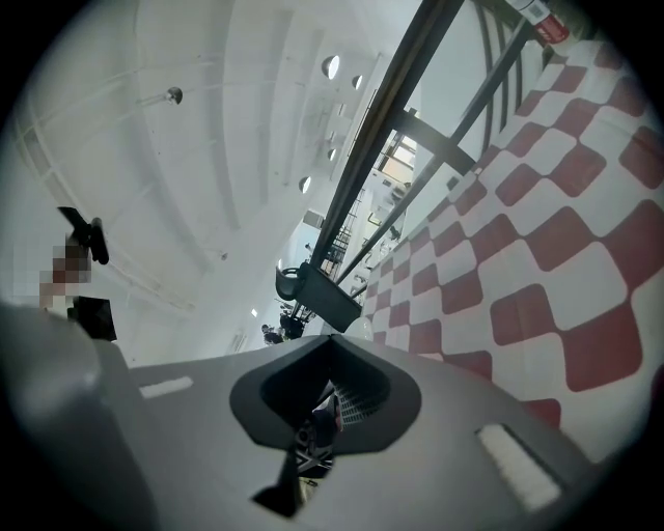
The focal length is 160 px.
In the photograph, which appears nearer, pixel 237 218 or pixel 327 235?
pixel 327 235

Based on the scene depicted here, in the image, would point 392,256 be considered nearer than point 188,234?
Yes

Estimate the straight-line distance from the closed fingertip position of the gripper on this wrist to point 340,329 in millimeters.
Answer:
1049

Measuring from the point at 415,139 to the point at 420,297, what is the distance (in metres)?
0.46

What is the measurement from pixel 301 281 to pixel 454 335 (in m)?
0.80

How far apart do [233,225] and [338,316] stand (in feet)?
13.24

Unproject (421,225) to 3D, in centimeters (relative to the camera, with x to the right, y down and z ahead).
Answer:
(29.9, -12.4, 47.5)

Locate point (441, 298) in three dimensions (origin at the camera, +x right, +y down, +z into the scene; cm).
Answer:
(23.5, 7.6, 29.3)

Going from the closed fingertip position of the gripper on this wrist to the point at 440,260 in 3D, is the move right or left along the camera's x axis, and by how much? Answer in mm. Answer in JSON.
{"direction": "right", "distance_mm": 272}

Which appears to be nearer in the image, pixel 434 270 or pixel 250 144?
pixel 434 270

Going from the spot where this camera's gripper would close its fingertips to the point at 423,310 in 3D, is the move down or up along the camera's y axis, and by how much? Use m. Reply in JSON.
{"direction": "down", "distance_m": 0.059}

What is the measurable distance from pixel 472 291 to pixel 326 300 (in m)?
0.79

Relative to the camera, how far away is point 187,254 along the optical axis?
276.9 cm

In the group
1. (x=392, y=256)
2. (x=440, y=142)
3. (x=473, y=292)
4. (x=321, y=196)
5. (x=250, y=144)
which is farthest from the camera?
(x=321, y=196)

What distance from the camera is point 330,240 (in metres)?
0.79

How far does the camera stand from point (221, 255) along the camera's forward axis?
3611mm

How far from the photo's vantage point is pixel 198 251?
3025 mm

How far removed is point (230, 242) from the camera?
376.3 centimetres

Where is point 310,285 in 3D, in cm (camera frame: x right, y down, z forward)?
(-12.5, 13.5, 91.0)

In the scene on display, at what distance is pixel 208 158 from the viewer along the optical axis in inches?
88.97

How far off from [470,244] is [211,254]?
14.804 feet

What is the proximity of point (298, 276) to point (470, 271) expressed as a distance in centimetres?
81.1

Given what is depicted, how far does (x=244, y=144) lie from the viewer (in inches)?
108.43

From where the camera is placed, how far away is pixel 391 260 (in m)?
0.60

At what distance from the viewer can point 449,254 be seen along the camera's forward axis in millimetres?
314

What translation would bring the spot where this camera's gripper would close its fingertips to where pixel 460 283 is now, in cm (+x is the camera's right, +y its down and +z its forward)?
(26.1, -1.2, 15.3)

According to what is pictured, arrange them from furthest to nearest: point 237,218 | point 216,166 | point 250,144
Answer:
point 237,218
point 250,144
point 216,166
